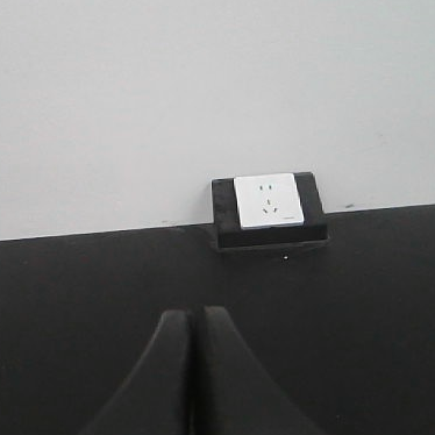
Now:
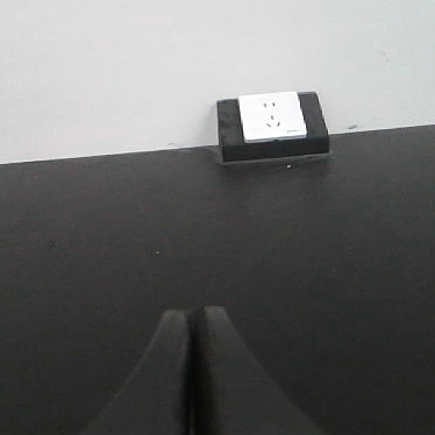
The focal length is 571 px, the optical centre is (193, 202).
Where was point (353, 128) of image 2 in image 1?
[350, 207]
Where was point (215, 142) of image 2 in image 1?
[210, 221]
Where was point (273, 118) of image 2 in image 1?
[270, 203]
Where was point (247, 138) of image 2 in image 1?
[243, 225]
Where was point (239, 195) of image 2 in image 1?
[235, 298]
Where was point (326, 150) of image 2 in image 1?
[323, 237]
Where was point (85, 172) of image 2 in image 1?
[76, 257]
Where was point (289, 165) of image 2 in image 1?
[286, 256]
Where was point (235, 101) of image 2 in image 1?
[230, 182]
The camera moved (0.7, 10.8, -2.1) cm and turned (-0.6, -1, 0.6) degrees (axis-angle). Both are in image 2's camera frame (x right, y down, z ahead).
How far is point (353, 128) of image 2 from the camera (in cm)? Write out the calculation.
Match in image 1: (350, 207)
Lens distortion: small
With the camera's turn undone = (350, 207) rotated by (0.6, 1, -0.6) degrees = (361, 199)
Disparity in y = 199 - 128 = 71 px
Pixels from centre = 199 - 202 = -3 px
Depth = (focal length * move down - pixels from centre * move ahead) / disparity = (571 * 10.8 - (-3) * (-2.1)) / 71 = (6166.8 - 6.3) / 71 = 6160.5 / 71 = 86.8 cm
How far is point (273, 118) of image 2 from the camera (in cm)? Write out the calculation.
Match in image 1: (270, 203)
Lens distortion: small
With the camera's turn undone = (270, 203) rotated by (0.6, 1, -0.6) degrees = (280, 196)
Disparity in y = 196 - 118 = 78 px
Pixels from centre = 196 - 202 = -6 px
Depth = (focal length * move down - pixels from centre * move ahead) / disparity = (571 * 10.8 - (-6) * (-2.1)) / 78 = (6166.8 - 12.6) / 78 = 6154.2 / 78 = 78.9 cm
